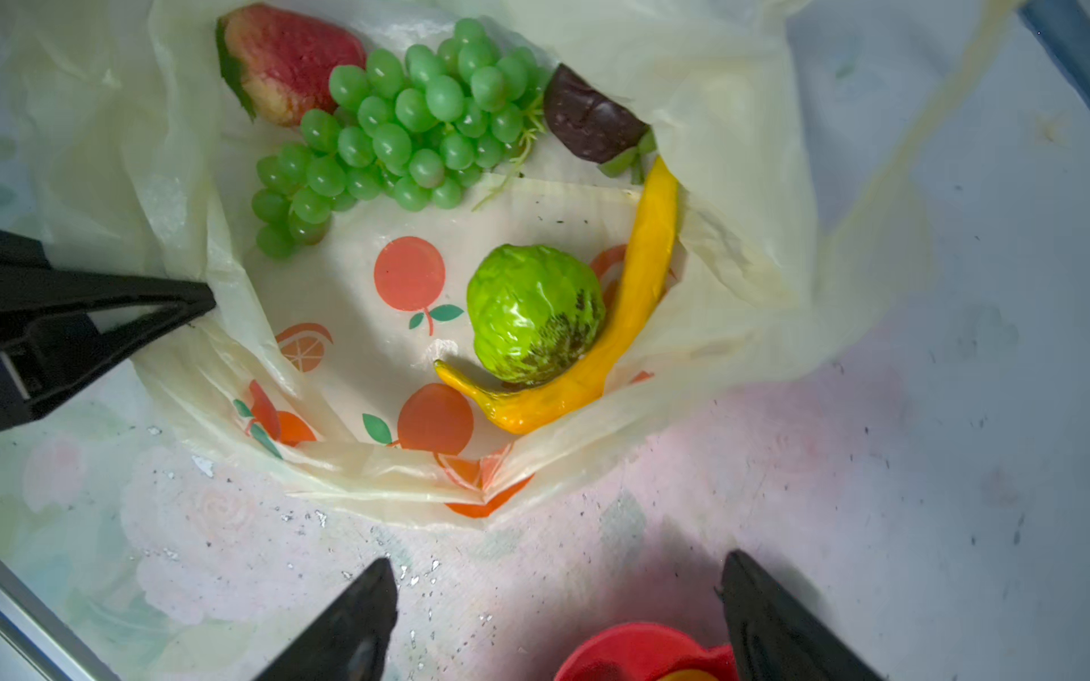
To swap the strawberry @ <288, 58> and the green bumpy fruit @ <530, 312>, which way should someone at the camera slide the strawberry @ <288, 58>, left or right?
Right.
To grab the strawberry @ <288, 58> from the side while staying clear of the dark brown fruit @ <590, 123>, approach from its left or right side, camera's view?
Left.
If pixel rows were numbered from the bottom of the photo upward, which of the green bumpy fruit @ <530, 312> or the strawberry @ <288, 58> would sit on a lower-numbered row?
The green bumpy fruit.
